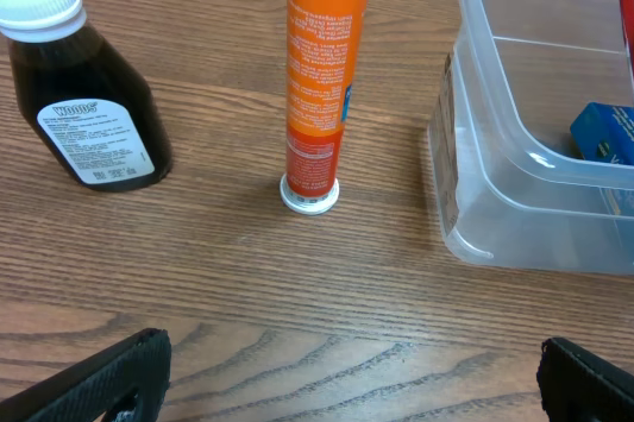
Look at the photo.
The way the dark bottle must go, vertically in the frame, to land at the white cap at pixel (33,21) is up.
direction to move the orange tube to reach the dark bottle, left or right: left
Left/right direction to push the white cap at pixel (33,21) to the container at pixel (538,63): right.
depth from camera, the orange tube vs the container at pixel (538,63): closer
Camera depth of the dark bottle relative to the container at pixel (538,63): closer.
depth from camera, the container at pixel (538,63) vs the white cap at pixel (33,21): farther
